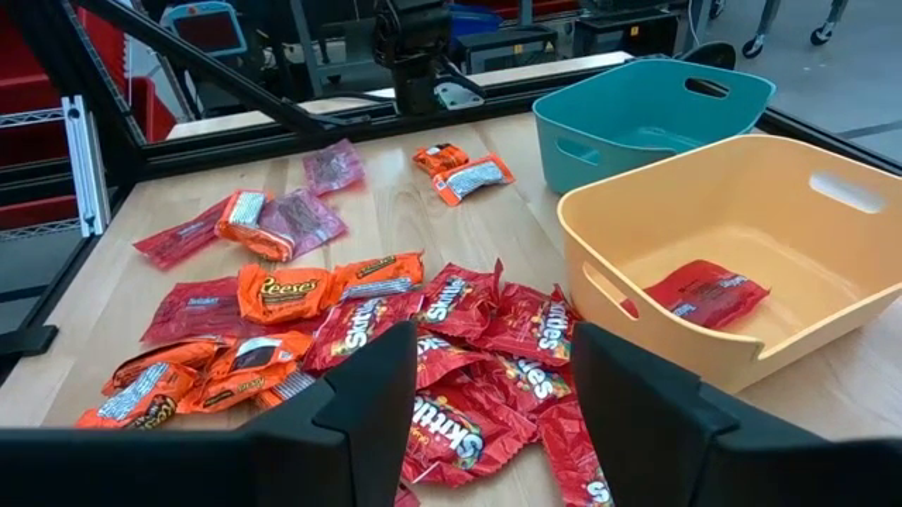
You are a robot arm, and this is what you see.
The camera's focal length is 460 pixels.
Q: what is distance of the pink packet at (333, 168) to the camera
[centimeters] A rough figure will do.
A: I'd estimate 53 centimeters.
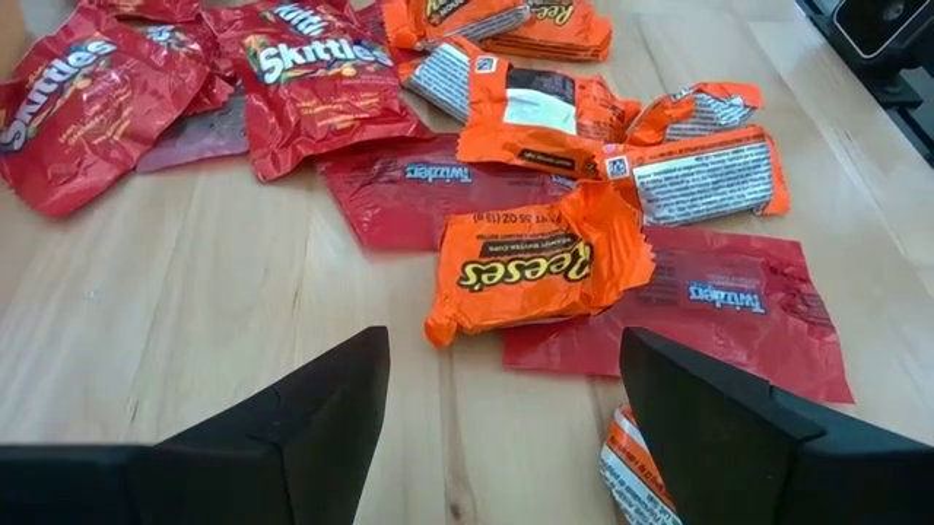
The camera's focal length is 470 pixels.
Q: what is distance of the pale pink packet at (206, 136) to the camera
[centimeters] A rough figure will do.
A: I'd estimate 19 centimeters.
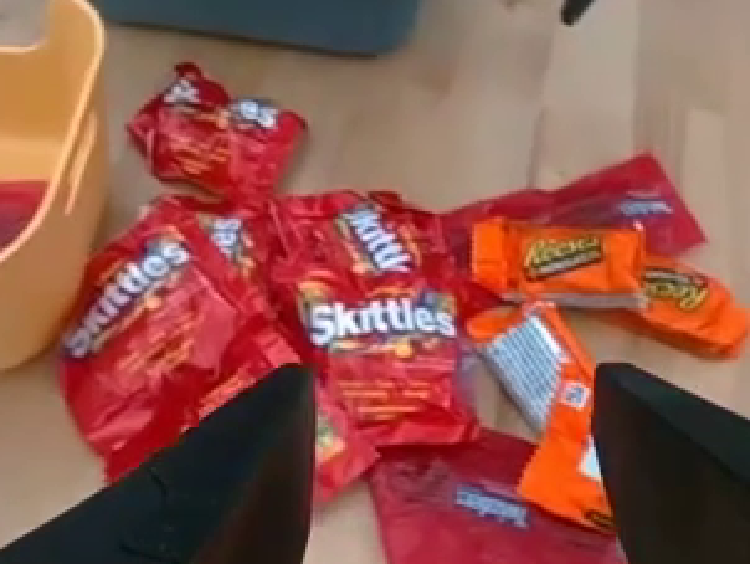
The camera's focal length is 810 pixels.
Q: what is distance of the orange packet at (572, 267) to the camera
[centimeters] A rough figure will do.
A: I'd estimate 32 centimeters.
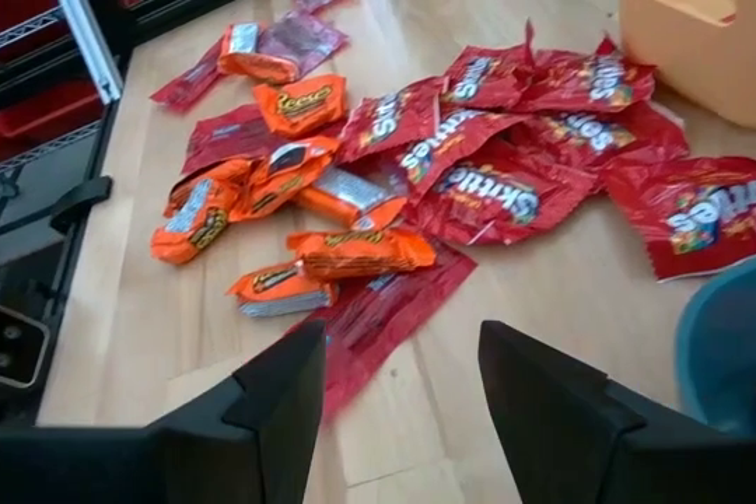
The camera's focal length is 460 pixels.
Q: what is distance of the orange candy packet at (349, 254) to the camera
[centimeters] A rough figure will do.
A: I'd estimate 23 centimeters.
